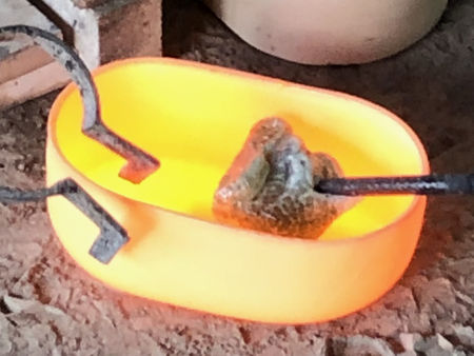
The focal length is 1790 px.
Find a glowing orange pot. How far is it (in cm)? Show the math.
Pixel: (192, 175)
Edge pixels: (50, 146), (416, 238)
Size in the image = sqrt((416 - 50)**2 + (238 - 146)**2) = 377 px
Real size ~ 33.0 cm
Depth = focal length * real size / size in the image = 1790 * 33.0 / 377 = 156.7 cm
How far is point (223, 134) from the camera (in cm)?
165.0
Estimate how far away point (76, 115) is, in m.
1.58
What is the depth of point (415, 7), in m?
1.80
